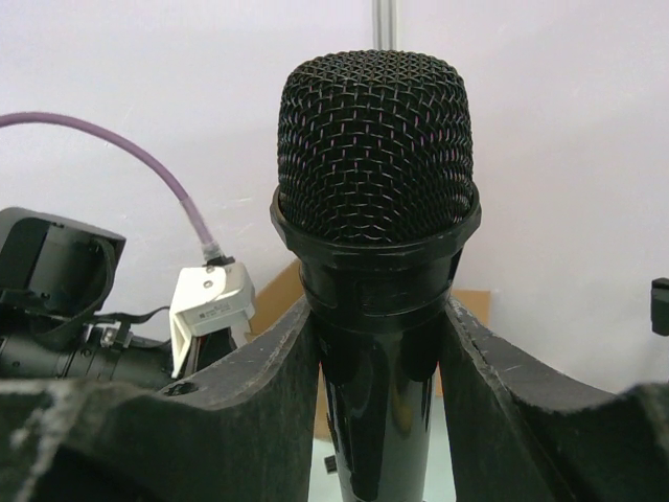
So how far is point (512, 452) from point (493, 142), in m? Roughly 0.745 meters.
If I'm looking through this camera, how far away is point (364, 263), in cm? Looks like 9.5 centimeters.
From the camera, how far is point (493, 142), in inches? The camera is 29.0 inches from point (493, 142).
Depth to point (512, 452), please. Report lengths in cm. Depth: 6.7 centimeters.
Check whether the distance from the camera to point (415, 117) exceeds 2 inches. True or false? True.
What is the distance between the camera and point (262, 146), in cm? Point (262, 146) sits about 73.2 centimeters away.
